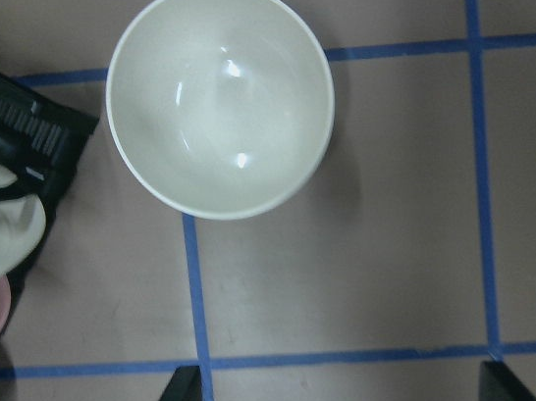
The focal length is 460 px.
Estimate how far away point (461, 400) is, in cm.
37.8
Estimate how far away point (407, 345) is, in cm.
37.7
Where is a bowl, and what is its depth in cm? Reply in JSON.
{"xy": [219, 90], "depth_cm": 37.0}
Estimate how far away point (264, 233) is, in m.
0.377
